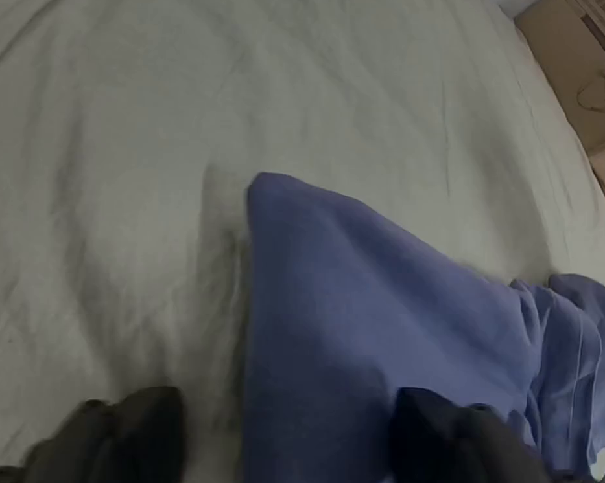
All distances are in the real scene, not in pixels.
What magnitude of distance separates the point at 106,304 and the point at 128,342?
0.01 metres

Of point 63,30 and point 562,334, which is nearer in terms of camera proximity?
point 63,30

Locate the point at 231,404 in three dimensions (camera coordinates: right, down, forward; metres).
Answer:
(-0.023, 0.053, 0.111)

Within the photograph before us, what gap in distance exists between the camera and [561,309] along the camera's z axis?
202 millimetres

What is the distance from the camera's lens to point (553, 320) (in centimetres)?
20.2

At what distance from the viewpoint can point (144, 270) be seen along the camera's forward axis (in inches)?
4.33

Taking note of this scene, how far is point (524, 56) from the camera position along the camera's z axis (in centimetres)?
68.9

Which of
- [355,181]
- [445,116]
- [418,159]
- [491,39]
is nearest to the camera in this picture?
[355,181]

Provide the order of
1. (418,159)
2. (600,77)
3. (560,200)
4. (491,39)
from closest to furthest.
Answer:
1. (418,159)
2. (560,200)
3. (491,39)
4. (600,77)

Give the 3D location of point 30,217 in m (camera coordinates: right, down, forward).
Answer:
(-0.084, -0.007, 0.094)

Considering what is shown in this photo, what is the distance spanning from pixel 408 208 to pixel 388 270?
6.5 centimetres

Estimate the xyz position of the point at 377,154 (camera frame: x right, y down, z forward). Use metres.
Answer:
(0.042, -0.048, 0.199)

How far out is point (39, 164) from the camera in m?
0.10

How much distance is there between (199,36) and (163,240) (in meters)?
0.11

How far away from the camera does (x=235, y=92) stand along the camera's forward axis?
0.16 metres

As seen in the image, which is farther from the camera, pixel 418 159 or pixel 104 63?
pixel 418 159

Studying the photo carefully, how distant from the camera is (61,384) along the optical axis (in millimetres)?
84

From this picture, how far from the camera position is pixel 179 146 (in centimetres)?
13.2

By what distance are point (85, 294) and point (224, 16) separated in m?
0.16

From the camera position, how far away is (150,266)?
112 mm

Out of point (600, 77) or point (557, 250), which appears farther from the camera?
point (600, 77)

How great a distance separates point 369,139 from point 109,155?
0.14 m

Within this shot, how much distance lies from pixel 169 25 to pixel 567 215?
48.1cm
